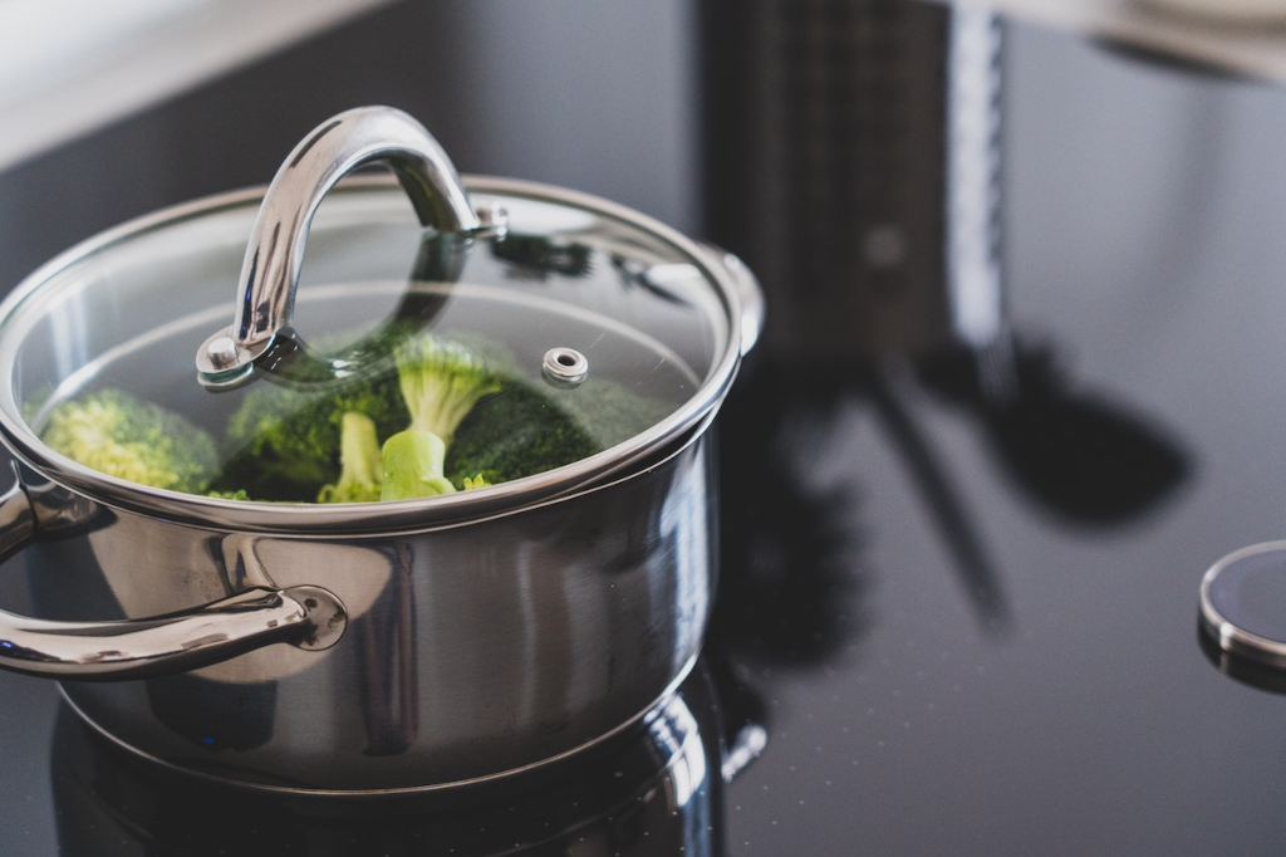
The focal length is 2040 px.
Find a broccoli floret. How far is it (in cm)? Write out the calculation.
Pixel: (300, 435)
Edge pixels: (212, 486), (397, 391)
Apparent size = √((397 - 212)² + (486 - 391)²) = 208 px
Actual size ≈ 5.6 cm
Distance from the camera = focal length × actual size / apparent size = 2040 × 5.6 / 208 = 54.9 cm
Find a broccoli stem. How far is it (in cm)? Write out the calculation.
Pixel: (357, 464)
Edge pixels: (351, 502), (363, 415)
Apparent size = √((363 - 351)² + (502 - 415)²) = 88 px
Actual size ≈ 2.4 cm
Distance from the camera = focal length × actual size / apparent size = 2040 × 2.4 / 88 = 55.6 cm
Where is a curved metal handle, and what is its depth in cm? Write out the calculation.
Pixel: (300, 210)
Edge pixels: (197, 370), (421, 125)
Apparent size = √((421 - 197)² + (370 - 125)²) = 332 px
Actual size ≈ 8.7 cm
Distance from the camera = focal length × actual size / apparent size = 2040 × 8.7 / 332 = 53.5 cm
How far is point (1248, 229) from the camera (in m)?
0.819
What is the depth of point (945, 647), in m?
0.604
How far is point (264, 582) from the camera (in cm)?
49.2
